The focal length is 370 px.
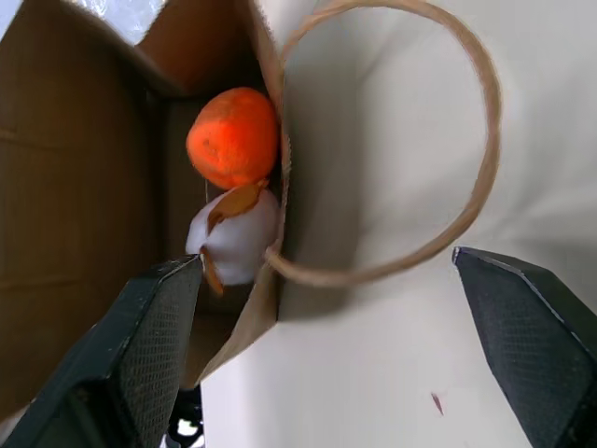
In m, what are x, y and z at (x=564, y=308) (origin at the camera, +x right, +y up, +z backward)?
(0.047, -0.015, -0.064)

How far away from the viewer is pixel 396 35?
0.513 feet

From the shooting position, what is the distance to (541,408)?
0.067m

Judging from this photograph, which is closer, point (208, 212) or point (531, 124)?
point (531, 124)

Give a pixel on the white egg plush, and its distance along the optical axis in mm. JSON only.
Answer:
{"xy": [234, 245], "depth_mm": 190}

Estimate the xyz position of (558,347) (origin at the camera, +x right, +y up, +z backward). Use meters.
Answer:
(0.045, -0.021, -0.063)

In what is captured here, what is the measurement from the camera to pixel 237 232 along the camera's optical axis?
7.50 inches

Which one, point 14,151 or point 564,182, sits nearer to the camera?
point 564,182

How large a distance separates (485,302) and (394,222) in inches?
2.70

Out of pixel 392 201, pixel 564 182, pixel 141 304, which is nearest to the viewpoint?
pixel 141 304

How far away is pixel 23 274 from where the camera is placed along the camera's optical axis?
20.8 cm

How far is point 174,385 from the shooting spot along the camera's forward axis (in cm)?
7.8

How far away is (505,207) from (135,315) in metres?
0.105

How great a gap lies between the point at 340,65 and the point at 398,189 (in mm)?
84

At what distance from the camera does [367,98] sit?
17.7cm

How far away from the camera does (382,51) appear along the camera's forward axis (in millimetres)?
166

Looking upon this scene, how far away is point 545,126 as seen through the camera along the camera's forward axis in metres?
0.102
